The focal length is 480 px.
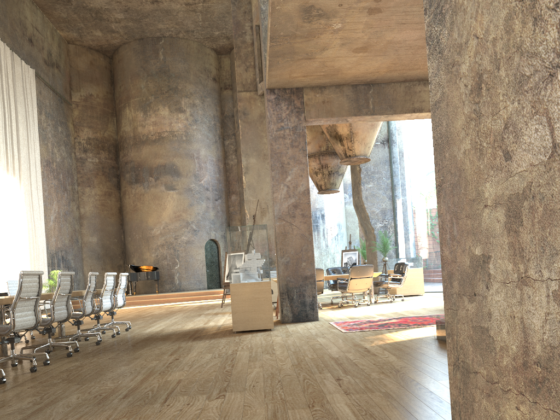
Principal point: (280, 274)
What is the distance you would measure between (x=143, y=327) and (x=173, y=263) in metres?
12.4

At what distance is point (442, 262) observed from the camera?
1.30 m

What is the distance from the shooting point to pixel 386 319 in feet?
24.3

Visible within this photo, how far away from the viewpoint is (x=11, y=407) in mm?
3414

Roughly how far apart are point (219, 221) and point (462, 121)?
21479 millimetres

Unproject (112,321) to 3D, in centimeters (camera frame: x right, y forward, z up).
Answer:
(-295, 849, -83)

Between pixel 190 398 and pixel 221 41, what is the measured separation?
21952mm

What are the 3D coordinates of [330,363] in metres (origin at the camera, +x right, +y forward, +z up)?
(0.44, 4.19, -0.78)

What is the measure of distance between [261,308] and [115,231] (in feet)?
56.4

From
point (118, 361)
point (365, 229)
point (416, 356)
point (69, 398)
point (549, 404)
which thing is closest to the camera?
point (549, 404)

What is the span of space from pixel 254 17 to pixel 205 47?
328 inches

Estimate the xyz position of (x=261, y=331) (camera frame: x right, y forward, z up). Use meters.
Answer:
(-0.28, 7.02, -0.82)

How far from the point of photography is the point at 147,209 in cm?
2124

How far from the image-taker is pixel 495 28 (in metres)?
0.95

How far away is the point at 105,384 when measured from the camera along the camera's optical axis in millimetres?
3993

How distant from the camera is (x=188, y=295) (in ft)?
62.2

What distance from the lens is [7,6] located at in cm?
1586

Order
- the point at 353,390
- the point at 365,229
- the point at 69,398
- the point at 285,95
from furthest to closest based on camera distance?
the point at 365,229 → the point at 285,95 → the point at 69,398 → the point at 353,390

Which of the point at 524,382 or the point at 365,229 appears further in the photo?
the point at 365,229

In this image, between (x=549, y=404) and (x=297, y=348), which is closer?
(x=549, y=404)

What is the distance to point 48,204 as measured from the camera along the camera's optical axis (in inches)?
710

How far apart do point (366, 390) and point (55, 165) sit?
1897cm

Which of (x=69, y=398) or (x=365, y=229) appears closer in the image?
(x=69, y=398)
